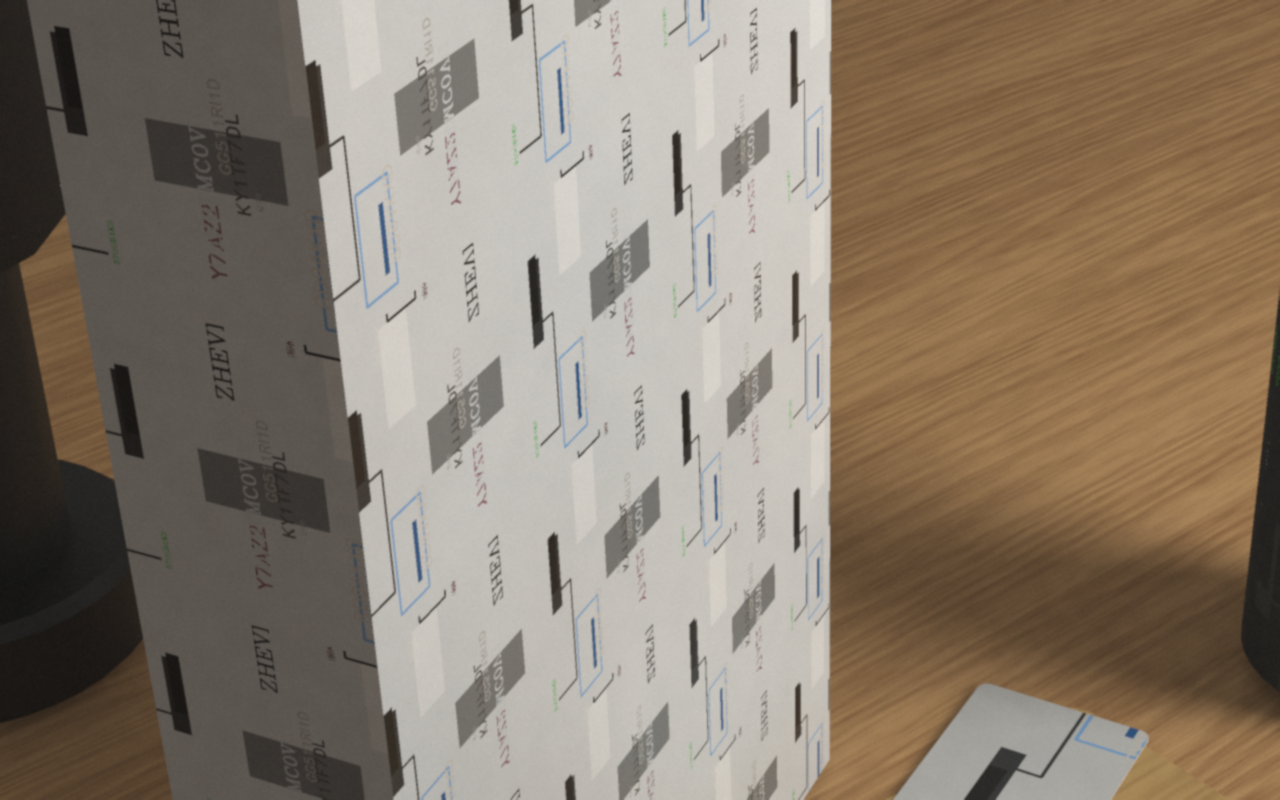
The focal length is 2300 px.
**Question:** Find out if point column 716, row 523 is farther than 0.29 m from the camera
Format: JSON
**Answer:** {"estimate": true}

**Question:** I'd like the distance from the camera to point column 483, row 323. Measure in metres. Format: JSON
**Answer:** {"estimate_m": 0.427}

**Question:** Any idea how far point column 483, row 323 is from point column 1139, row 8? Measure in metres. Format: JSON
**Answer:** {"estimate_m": 0.837}

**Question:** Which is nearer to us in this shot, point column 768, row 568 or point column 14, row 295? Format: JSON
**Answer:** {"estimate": "point column 768, row 568"}

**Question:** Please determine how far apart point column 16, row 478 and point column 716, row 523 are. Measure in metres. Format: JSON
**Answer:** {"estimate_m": 0.253}

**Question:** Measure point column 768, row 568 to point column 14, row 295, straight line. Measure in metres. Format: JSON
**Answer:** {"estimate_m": 0.248}

